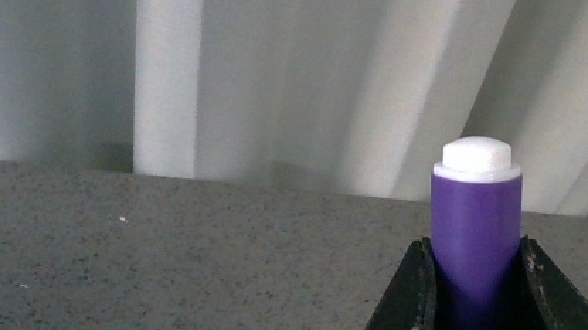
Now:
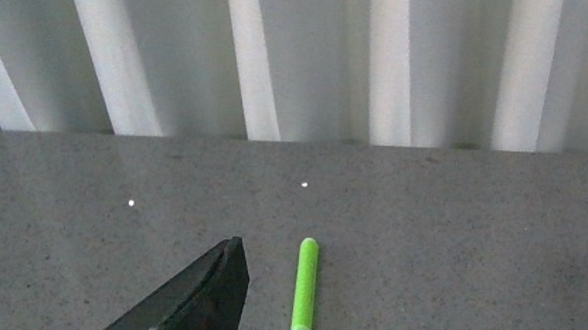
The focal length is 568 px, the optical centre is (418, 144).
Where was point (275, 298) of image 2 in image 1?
out of view
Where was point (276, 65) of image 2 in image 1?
out of view
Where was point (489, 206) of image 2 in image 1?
[47, 291]
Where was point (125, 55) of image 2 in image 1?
out of view
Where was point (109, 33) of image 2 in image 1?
out of view
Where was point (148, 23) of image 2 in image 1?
out of view
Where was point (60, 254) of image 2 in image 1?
out of view
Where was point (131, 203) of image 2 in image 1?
out of view
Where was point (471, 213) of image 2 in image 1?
out of view
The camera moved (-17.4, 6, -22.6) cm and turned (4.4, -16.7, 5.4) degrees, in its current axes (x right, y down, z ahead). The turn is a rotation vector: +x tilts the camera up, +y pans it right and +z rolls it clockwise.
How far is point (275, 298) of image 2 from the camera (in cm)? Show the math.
Same point in image 1: out of view, so can't triangulate
Estimated depth ≈ 45.7 cm
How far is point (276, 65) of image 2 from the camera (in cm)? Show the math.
Same point in image 1: out of view, so can't triangulate
Estimated depth ≈ 60.6 cm
